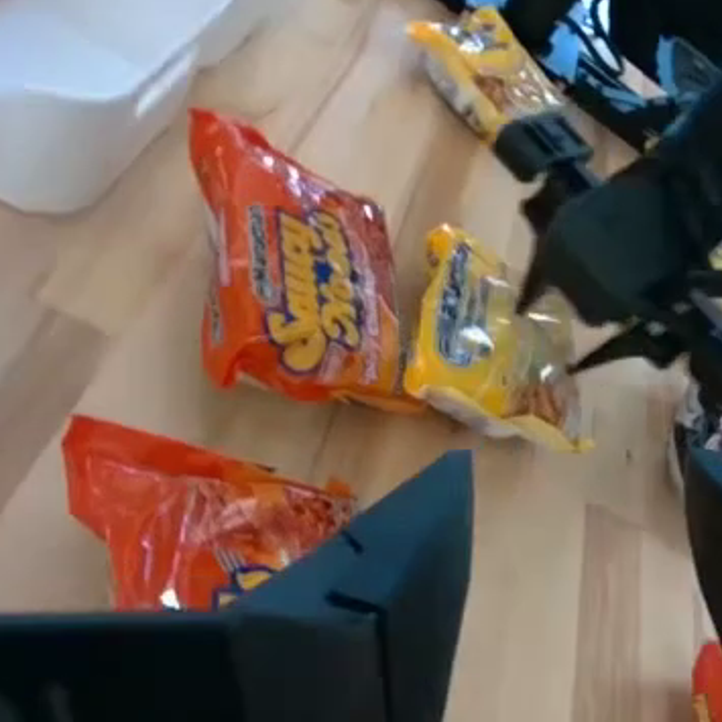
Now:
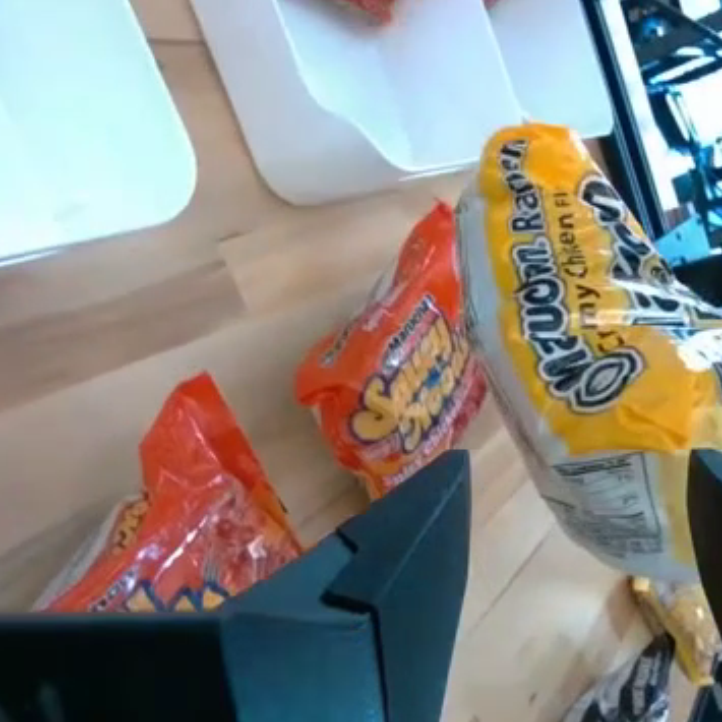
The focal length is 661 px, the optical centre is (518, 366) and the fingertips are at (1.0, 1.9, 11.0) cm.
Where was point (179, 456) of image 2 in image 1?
[114, 495]
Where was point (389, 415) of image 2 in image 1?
[311, 333]
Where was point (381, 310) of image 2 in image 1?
[222, 255]
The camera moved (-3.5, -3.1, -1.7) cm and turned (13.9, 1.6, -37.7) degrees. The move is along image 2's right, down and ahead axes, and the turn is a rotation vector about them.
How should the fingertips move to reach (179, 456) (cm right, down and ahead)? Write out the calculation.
Same point in image 1: (114, 495)
Lens distortion: small
Without the rotation = (114, 495) rotated by (-13.9, -1.6, 37.7) degrees = (32, 360)
Shift in x = 32 - 179 = -147 px
Pixels from centre = 32 - 518 = -486 px
Depth = (focal length × move right - pixels from centre × move ahead) / shift = (661 × (-3.5) - (-486) × (-1.7)) / (-147) = (-2313.5 - 826.2) / (-147) = -3139.7 / (-147) = 21.4 cm
Right of the camera ≈ -11.1 cm
Down from the camera ≈ 3.0 cm
Offset = (right, down, depth) - fingertips = (-11.1, 3.0, 21.4) - (1.0, 1.9, 11.0) = (-12.1, 1.1, 10.4) cm
Between the fingers? no
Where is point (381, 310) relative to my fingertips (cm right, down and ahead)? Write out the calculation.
Same point in image 1: (222, 255)
Lens distortion: small
Without the rotation = (222, 255) rotated by (-13.9, -1.6, 37.7) degrees = (290, 247)
Shift in x = 290 - 381 = -91 px
Pixels from centre = 290 - 518 = -228 px
Depth = (focal length × move right - pixels from centre × move ahead) / shift = (661 × (-3.5) - (-228) × (-1.7)) / (-91) = (-2313.5 - 387.6) / (-91) = -2701.1 / (-91) = 29.7 cm
Right of the camera = (x - centre x) × depth / focal length = (381 - 518) × 29.7 / 661 = -6.2 cm
Down from the camera = (y - centre y) × depth / focal length = (310 - 366) × 29.7 / 661 = -2.5 cm
Offset = (right, down, depth) - fingertips = (-6.2, -2.5, 29.7) - (1.0, 1.9, 11.0) = (-7.2, -4.4, 18.7) cm
Between the fingers? no
